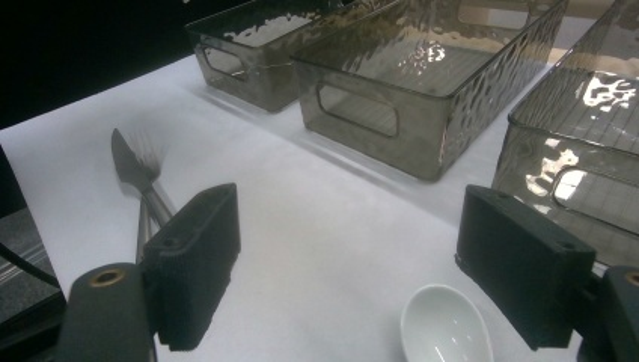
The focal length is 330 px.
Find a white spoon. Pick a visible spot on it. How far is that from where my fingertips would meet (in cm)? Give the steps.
Where the fingertips would meet: pixel (345, 200), depth ≈ 11.2 cm
White spoon: pixel (445, 332), depth ≈ 16.8 cm
Forward = object depth − fingertip depth = 16.8 − 11.2 = 5.6 cm
Right of the fingertips ≈ 5.6 cm
Down from the fingertips ≈ 7.2 cm
Distance = √(forward² + right² + down²) = √(5.6² + 5.6² + 7.2²) = 10.7 cm
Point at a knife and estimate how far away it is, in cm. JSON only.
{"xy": [131, 172], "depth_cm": 30.3}
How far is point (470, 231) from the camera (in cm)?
9.4
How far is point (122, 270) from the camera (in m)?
0.065
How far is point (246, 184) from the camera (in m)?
0.288
